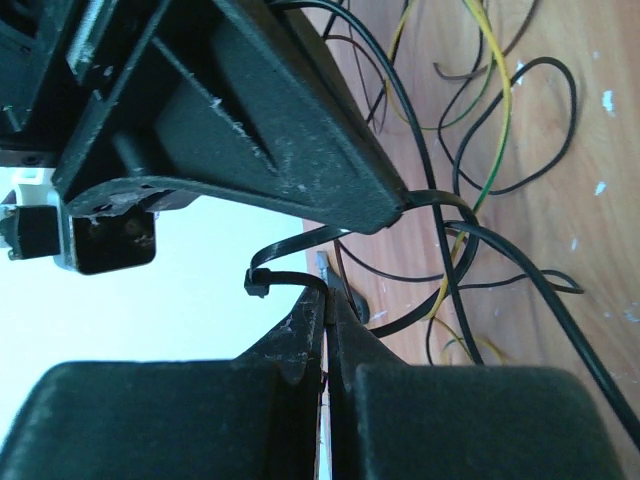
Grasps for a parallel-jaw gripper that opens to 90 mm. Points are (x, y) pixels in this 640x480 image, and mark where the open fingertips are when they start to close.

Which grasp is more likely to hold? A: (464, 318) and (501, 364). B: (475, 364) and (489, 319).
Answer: A

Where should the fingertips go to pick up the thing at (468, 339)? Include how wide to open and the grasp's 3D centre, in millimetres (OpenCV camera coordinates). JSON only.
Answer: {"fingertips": [[473, 304], [503, 350]], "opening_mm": 26, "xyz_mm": [72, 37, 174]}

